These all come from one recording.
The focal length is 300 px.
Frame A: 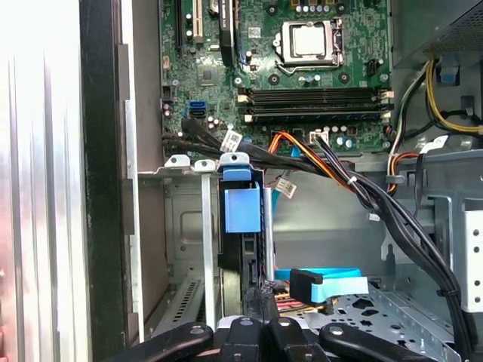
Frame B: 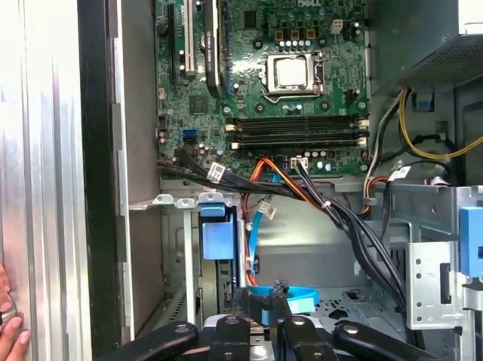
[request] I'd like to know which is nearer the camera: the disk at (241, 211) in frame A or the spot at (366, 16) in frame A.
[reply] disk at (241, 211) in frame A
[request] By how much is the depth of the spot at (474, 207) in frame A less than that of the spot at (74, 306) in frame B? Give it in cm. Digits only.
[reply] 16.6
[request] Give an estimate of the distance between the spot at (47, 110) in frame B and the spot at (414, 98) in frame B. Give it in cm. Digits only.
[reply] 45.1
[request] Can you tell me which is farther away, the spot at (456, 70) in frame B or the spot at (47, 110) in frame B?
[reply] spot at (47, 110) in frame B
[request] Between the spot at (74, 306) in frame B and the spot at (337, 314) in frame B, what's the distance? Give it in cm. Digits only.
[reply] 32.2
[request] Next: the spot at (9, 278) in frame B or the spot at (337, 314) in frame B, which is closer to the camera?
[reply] spot at (337, 314) in frame B
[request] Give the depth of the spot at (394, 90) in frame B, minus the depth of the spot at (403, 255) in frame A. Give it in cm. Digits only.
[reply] 5.7
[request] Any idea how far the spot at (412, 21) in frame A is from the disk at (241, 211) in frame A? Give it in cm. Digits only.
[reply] 26.9
